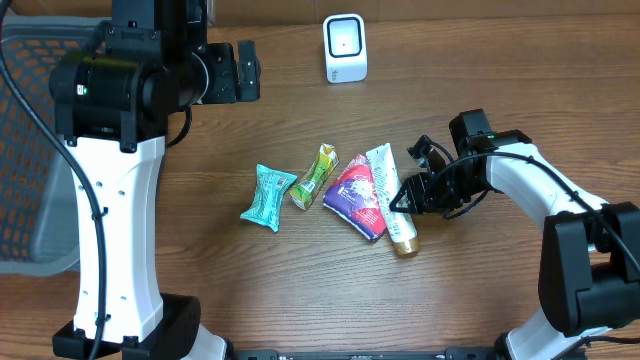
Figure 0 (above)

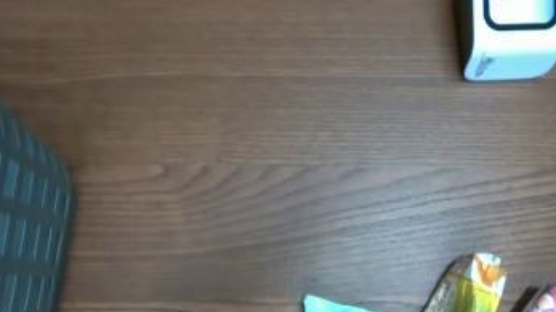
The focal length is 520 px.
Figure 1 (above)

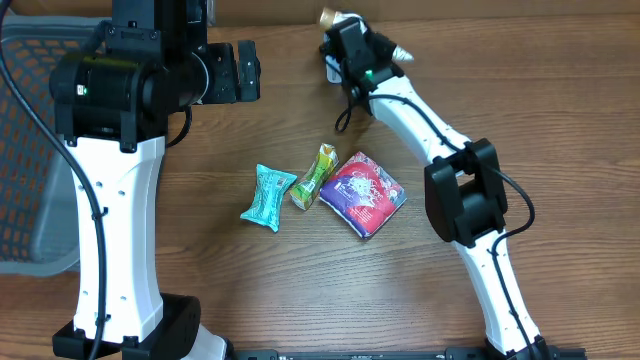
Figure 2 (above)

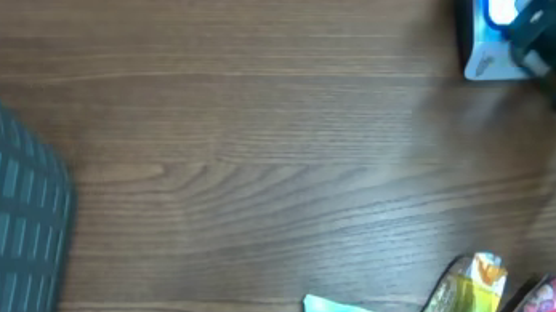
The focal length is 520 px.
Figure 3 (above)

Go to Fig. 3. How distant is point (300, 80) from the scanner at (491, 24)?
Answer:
186mm.
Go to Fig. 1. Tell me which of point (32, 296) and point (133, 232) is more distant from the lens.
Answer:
Point (133, 232).
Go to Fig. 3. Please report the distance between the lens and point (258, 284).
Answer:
467mm.
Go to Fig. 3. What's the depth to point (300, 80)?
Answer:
515mm.
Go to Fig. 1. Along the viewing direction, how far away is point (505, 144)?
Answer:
484mm.
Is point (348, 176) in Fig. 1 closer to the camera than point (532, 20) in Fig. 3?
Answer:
No.
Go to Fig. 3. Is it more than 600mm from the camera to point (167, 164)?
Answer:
No.
